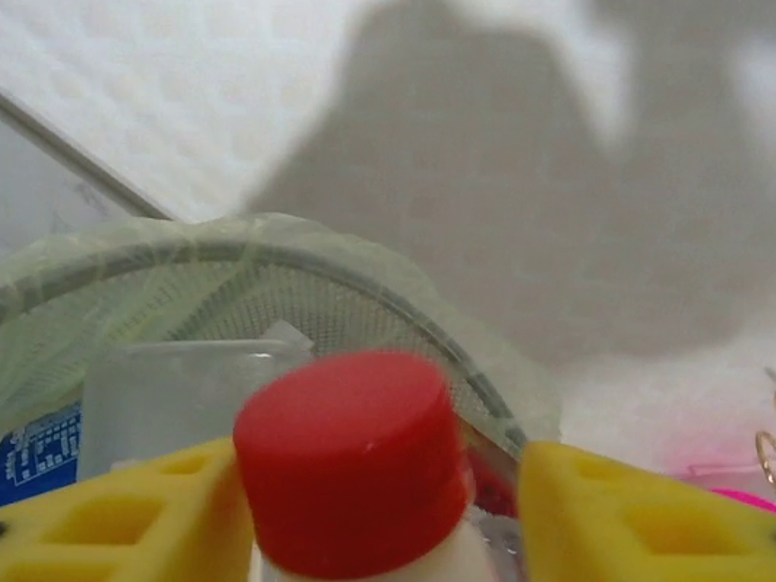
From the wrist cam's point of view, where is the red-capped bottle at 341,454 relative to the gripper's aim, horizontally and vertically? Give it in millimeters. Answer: 7 mm to the left, 14 mm up
